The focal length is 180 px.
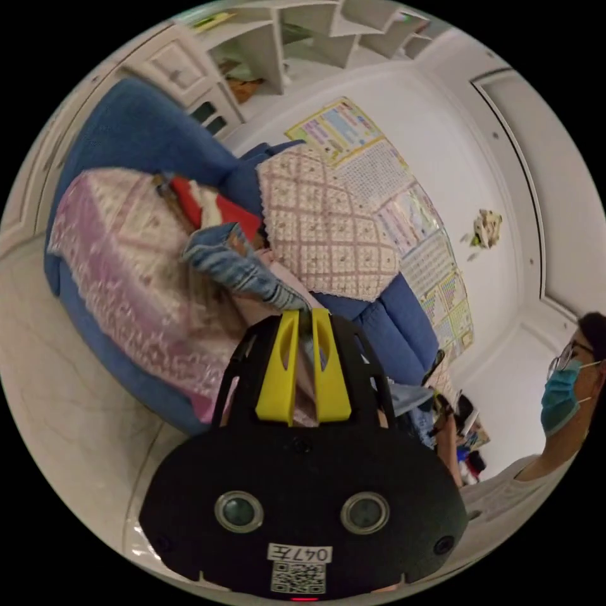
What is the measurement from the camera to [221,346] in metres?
0.25

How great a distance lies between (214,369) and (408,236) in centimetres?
147.6

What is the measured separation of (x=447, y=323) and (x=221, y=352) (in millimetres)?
2077

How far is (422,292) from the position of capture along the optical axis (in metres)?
1.37

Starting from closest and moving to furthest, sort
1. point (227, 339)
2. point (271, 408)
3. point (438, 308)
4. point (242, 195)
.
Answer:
point (271, 408) < point (227, 339) < point (242, 195) < point (438, 308)

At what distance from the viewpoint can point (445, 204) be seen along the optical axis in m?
1.07

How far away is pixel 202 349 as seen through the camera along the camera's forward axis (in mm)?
227

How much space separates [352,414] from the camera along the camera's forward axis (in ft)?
0.20

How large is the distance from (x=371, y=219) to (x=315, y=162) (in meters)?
0.41

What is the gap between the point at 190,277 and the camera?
0.28 meters

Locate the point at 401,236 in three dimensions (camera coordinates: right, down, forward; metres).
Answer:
(0.749, -0.513, 1.185)

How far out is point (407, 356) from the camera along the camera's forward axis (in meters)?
1.10

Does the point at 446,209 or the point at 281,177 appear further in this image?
the point at 446,209

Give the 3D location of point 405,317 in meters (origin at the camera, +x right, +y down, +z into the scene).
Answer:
(0.673, 0.093, 1.053)

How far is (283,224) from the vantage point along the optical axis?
723 millimetres

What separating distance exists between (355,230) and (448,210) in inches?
42.84

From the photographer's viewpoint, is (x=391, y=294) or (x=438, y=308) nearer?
(x=391, y=294)

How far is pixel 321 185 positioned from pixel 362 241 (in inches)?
13.51

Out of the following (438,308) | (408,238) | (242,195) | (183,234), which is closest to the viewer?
(183,234)

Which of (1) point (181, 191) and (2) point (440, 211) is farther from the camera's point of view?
(2) point (440, 211)

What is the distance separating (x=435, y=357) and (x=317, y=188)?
1.57 metres

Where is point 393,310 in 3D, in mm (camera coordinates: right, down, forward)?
(553, 46, 1014)

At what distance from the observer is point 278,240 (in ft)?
2.40
